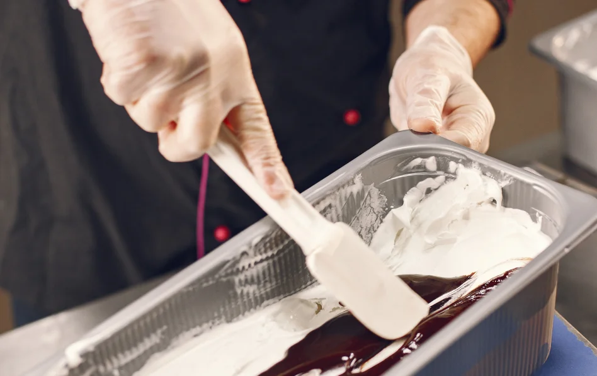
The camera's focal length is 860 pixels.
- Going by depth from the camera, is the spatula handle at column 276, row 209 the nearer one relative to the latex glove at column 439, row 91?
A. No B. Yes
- B
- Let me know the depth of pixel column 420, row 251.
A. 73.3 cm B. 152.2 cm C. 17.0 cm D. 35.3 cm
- A
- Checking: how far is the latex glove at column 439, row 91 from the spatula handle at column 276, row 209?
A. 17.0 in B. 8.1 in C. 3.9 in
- B
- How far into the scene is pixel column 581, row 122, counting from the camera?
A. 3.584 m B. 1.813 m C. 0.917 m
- C
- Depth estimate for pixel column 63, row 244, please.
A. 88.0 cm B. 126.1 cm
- A
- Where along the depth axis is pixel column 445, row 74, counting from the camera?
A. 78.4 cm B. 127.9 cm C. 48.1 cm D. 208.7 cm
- A
